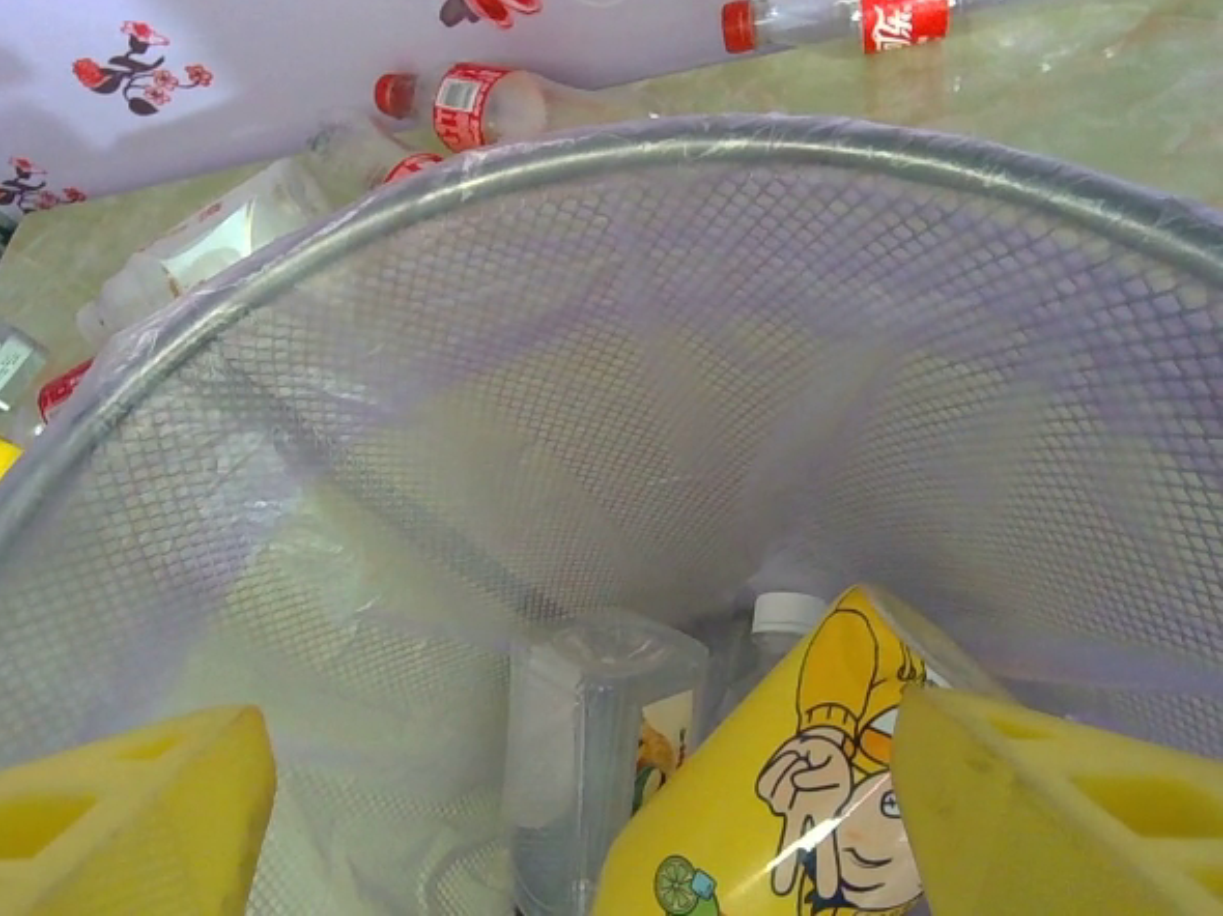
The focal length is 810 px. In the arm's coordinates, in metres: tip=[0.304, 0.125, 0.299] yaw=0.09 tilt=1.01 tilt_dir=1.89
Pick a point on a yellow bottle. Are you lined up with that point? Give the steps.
Yellow bottle: pixel (809, 794)
Going straight down, the gripper lands at: (773, 818)
Gap right in the image ≈ 0.010 m
Gap up in the image ≈ 0.005 m
Image right, in the arm's axes = (cos(yaw), sin(yaw)) = (cos(0.09), sin(0.09)) = (0.996, 0.090)
Image up, in the arm's axes = (-sin(yaw), cos(yaw)) = (-0.090, 0.996)
Move = gap right × image right + gap up × image up = 0.010 × (0.996, 0.090) + 0.005 × (-0.090, 0.996) = (0.010, 0.006) m
Target = tip + move = (0.304, 0.125) + (0.010, 0.006) = (0.314, 0.131) m
Length of the move = √(0.010² + 0.006²) = 0.012 m
Lined up (within 0.02 m)? 0.012 < 0.02, so yes
